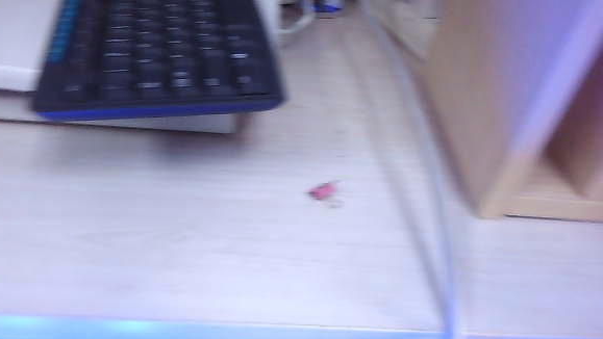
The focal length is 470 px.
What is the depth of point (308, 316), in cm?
25.1
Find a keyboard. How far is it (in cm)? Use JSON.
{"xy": [152, 41], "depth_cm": 30.5}
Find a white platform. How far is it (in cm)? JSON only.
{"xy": [83, 235], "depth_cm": 28.2}
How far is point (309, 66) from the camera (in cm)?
46.9
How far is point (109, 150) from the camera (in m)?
0.344
